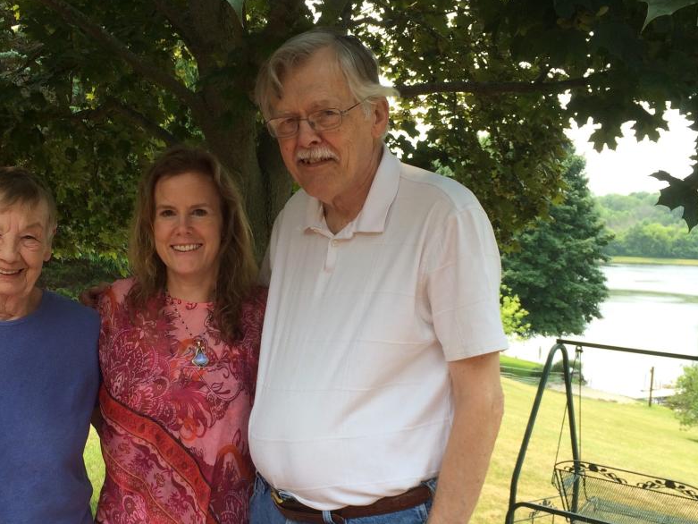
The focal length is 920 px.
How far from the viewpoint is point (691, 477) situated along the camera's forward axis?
12.4 metres

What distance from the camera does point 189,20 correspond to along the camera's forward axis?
4.34 m

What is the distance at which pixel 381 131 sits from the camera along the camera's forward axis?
2.20 meters

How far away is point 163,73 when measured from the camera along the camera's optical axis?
13.7ft

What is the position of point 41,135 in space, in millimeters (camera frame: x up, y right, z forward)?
(629, -1528, 4542)

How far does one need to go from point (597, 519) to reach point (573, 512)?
0.56 feet

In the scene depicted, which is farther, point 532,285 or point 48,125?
point 532,285

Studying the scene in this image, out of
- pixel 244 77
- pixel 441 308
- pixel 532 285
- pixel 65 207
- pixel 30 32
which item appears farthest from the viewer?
pixel 532 285

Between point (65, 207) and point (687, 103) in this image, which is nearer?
point (687, 103)

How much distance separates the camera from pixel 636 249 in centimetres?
7565

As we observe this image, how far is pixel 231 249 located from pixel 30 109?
2404mm

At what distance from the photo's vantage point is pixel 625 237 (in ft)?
241

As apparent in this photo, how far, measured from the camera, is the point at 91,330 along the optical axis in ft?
7.80

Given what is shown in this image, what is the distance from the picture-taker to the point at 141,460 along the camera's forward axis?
231cm

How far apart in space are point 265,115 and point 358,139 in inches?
9.4

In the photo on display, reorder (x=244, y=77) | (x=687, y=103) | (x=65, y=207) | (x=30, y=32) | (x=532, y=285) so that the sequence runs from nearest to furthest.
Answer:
(x=687, y=103) → (x=244, y=77) → (x=30, y=32) → (x=65, y=207) → (x=532, y=285)

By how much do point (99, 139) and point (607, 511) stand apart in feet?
14.2

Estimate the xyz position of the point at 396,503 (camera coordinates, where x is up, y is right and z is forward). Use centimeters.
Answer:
(-53, 10, 202)

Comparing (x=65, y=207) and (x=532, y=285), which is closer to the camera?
(x=65, y=207)

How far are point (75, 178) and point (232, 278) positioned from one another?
2.95 metres

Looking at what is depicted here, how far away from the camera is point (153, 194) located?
2.44 meters

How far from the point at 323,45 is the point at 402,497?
102cm

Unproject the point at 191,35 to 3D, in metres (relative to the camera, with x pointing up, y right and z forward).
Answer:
(1.04, -0.73, 4.27)
